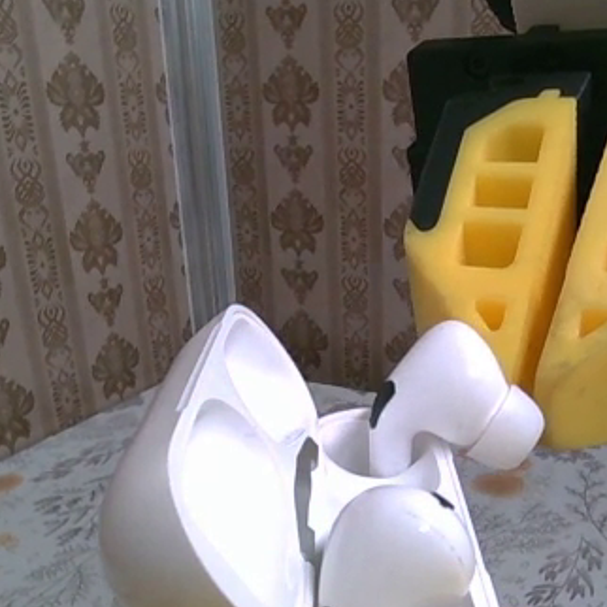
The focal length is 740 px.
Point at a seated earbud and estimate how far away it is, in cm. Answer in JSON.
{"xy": [396, 568], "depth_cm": 7.3}
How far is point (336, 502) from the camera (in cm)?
8.4
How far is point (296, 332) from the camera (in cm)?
86.4
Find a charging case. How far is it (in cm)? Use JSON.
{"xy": [212, 543], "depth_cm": 6.6}
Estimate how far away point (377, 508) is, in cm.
7.5
